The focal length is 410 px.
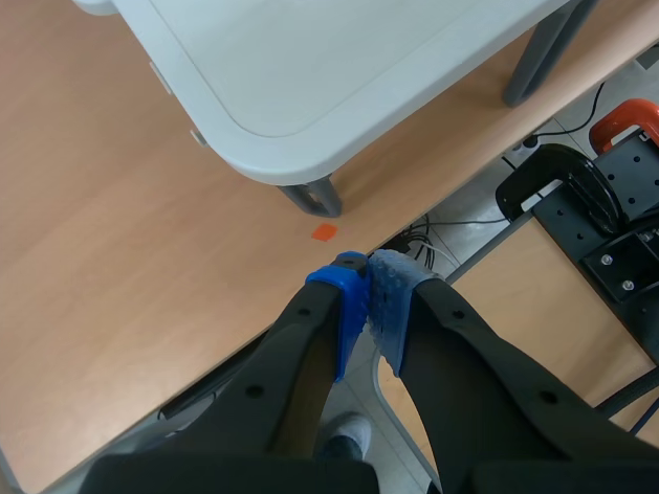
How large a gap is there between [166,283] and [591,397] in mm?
476

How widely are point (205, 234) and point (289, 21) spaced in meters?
0.297

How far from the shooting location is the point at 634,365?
395mm

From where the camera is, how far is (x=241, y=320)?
476mm

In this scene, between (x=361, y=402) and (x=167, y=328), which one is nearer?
(x=167, y=328)

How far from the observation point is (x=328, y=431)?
1090mm

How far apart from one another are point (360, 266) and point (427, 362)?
3.6 cm

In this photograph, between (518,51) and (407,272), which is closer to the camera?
(407,272)

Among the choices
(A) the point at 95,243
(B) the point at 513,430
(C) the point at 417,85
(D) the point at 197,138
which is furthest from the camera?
(A) the point at 95,243

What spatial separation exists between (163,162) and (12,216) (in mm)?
217

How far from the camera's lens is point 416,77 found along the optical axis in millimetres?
244

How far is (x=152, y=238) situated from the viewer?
505 mm

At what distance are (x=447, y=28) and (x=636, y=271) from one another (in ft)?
0.999

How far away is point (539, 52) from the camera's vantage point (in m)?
0.348

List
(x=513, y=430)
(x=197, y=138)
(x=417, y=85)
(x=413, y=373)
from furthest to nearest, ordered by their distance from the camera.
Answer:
(x=197, y=138)
(x=417, y=85)
(x=413, y=373)
(x=513, y=430)

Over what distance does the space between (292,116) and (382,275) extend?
158 millimetres

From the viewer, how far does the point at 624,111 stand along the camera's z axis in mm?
425

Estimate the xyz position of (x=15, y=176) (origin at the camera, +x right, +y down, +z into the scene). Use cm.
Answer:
(-41.5, -9.3, 54.2)

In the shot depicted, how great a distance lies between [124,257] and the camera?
50.7 centimetres

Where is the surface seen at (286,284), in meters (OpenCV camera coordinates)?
(-0.049, 0.043, 0.473)

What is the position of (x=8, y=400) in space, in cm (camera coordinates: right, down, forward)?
(-39.6, 19.0, 50.1)

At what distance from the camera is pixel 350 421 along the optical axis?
1095 millimetres

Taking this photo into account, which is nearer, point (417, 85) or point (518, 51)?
point (417, 85)
